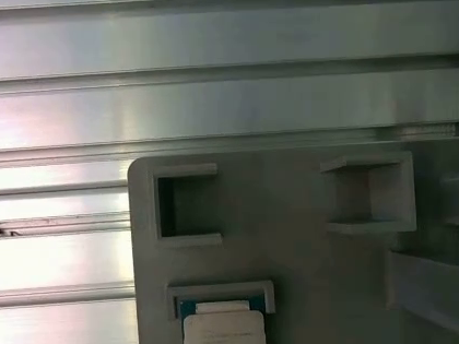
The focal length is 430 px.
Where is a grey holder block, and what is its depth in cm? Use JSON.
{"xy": [375, 186], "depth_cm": 23.2}
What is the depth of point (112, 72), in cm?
24.1
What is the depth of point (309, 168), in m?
0.240
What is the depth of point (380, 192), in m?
0.227
